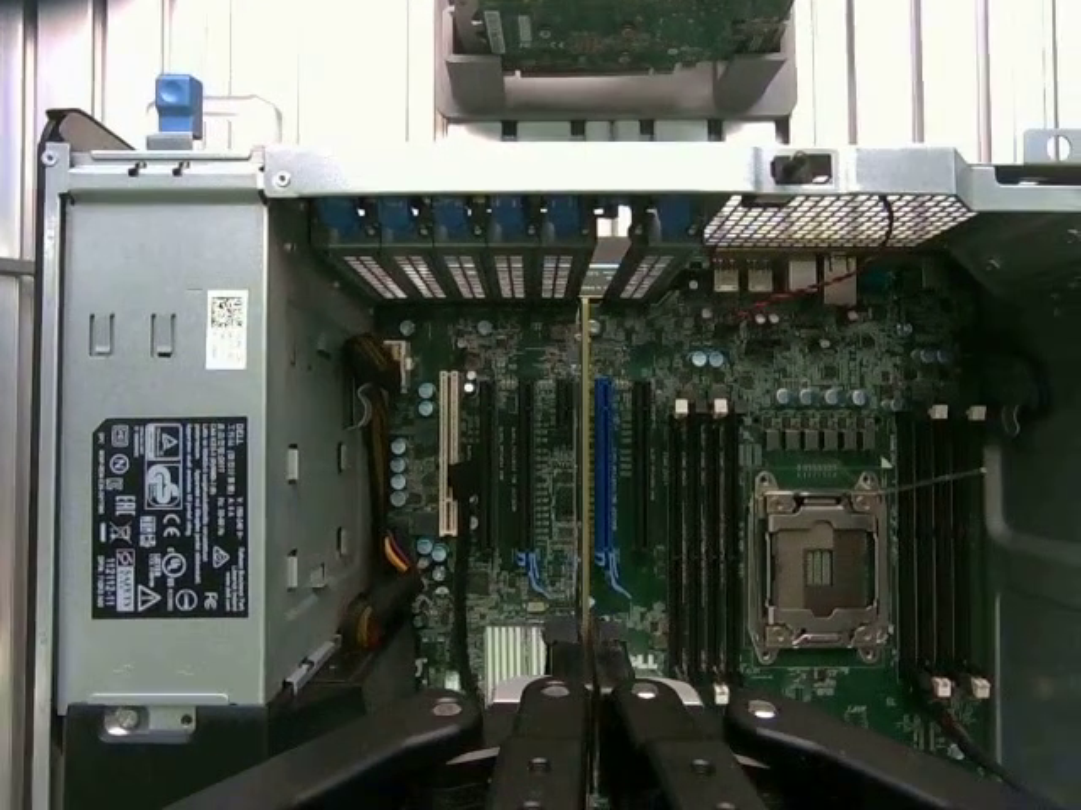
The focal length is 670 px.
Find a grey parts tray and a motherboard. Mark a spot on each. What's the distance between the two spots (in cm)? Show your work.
Grey parts tray: at (749, 88), depth: about 36.8 cm
Motherboard: at (779, 496), depth: about 35.3 cm
Offset in the image plane: about 22.6 cm
Depth offset = 36.8 - 35.3 = 1.5 cm
Straight-line distance = sqrt(offset in the image plane^2 + depth offset^2) = sqrt(22.6^2 + 1.5^2) = 22.6 cm
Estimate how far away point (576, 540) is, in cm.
35.2
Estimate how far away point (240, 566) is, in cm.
21.1
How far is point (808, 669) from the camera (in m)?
0.354
